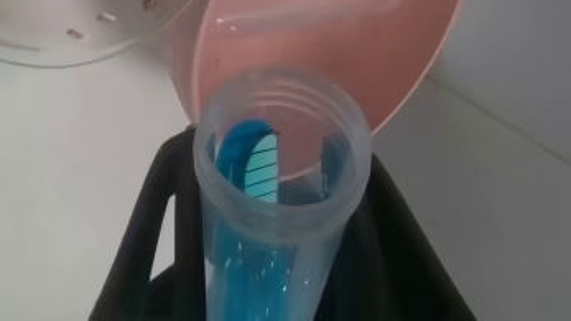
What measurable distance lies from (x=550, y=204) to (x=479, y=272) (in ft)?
0.367

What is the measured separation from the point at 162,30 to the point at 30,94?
69 mm

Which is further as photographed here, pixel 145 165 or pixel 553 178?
pixel 553 178

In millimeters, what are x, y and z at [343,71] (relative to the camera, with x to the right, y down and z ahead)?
(30, -48, 298)

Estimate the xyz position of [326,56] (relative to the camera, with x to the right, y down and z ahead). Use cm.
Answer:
(2.2, -5.7, 30.1)

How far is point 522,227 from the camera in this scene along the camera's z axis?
0.437 metres

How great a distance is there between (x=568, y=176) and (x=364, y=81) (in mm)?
183

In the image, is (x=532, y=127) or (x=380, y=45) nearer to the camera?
(x=380, y=45)

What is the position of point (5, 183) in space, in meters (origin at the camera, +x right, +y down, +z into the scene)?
(-0.137, 0.011, 0.247)

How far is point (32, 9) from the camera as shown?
8.21 inches

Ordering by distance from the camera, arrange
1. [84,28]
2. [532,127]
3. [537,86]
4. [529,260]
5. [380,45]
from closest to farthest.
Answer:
[84,28], [380,45], [537,86], [532,127], [529,260]

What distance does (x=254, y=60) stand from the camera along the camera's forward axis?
292 millimetres

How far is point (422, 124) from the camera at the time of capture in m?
0.482

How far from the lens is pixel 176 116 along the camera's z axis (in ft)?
0.967

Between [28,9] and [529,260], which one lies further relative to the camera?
[529,260]

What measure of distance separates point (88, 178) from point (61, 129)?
0.038m

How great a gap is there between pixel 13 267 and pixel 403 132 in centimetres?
35.2

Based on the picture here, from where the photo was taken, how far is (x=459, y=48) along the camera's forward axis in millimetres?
399

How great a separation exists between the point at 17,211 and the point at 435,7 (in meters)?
0.234

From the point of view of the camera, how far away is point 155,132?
0.291m

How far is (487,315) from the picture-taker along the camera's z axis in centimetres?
50.9

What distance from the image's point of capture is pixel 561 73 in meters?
0.341

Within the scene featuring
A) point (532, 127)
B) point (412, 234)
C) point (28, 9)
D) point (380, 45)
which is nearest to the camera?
point (412, 234)
